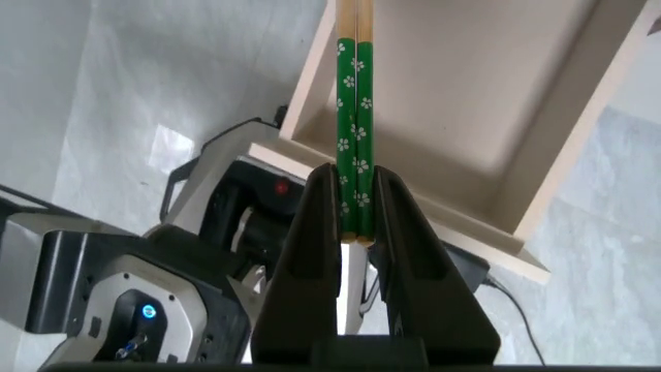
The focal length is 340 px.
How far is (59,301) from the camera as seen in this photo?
35.6 centimetres

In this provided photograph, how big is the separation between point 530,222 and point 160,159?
1089 mm

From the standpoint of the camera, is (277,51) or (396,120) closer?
(396,120)

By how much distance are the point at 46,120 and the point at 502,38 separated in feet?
4.203

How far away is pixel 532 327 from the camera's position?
101.0 centimetres

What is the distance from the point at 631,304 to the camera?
92.1cm

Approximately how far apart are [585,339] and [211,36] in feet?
4.660

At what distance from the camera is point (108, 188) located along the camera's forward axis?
1.212 m

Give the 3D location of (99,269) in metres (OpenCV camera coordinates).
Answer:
(-0.245, 0.091, 0.362)

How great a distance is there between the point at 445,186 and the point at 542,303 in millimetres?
662

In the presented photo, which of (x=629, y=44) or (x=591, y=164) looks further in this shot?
(x=591, y=164)

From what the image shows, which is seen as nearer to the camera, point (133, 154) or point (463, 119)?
point (463, 119)

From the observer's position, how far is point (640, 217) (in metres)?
0.857

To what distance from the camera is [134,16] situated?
1046 mm

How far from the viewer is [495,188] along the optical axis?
576 millimetres

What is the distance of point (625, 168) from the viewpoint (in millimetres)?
835

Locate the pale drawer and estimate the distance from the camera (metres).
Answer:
[496, 123], 0.559 metres

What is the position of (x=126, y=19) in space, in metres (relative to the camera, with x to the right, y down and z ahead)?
(-0.628, -0.518, 1.053)
